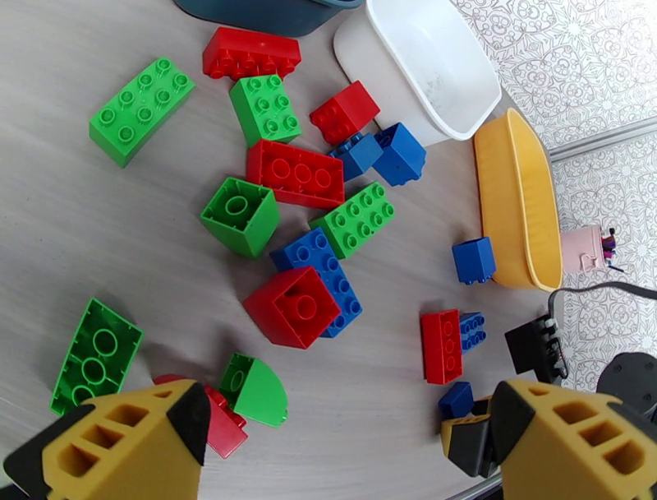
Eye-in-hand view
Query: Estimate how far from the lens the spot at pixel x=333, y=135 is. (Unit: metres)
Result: 0.258 metres
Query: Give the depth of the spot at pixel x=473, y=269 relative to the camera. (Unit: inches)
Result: 13.4 inches
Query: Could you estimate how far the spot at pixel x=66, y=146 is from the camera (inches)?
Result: 5.5 inches
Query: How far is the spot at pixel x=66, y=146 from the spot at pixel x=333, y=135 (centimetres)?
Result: 19.3 centimetres
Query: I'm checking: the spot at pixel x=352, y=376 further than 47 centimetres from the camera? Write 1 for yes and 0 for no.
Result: 0
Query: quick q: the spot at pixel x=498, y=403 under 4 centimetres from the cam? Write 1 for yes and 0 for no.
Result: 0
